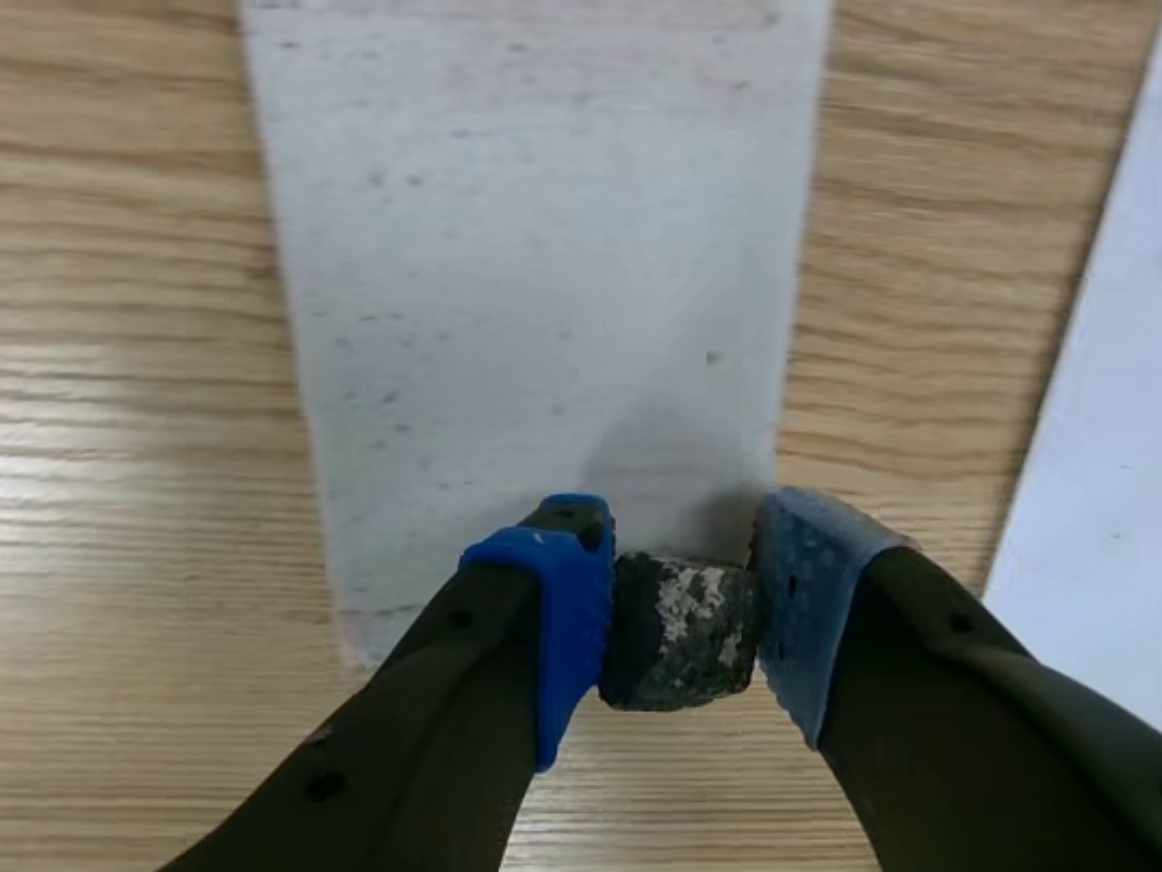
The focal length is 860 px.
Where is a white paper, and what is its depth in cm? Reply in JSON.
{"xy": [543, 196], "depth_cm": 9.3}
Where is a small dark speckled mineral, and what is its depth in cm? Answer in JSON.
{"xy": [681, 649], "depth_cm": 12.8}
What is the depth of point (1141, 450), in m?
0.126
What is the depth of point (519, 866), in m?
0.165
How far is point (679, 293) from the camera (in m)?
0.100
